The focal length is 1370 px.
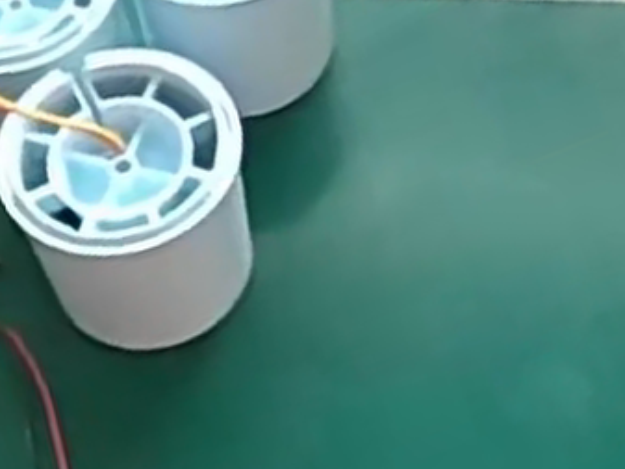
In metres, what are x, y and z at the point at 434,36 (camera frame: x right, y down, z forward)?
(0.035, -0.057, 0.395)

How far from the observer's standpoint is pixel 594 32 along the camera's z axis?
391mm

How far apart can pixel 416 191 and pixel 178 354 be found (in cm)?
9.9

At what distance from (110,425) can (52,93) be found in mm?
81

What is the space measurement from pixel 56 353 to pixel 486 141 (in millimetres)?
145

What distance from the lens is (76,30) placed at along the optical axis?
0.33 metres

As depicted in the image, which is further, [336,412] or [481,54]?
[481,54]

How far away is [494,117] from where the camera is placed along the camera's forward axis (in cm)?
40.4

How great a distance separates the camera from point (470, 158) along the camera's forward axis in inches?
16.02

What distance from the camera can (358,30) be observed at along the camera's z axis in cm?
38.8

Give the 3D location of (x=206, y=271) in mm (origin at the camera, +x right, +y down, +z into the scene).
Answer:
(-27, 9, 348)

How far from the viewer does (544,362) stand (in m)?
0.33

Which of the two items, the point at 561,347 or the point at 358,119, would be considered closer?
the point at 561,347

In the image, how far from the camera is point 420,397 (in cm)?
33.2

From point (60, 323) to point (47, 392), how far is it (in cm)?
2.0

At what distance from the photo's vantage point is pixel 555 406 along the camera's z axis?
32.6cm

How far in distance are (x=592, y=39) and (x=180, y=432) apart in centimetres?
16.4

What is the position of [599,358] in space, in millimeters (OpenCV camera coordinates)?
(68, 29, 331)

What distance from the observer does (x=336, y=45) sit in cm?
38.7

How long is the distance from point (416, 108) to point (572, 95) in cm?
4.5

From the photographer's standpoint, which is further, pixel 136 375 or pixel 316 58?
pixel 316 58
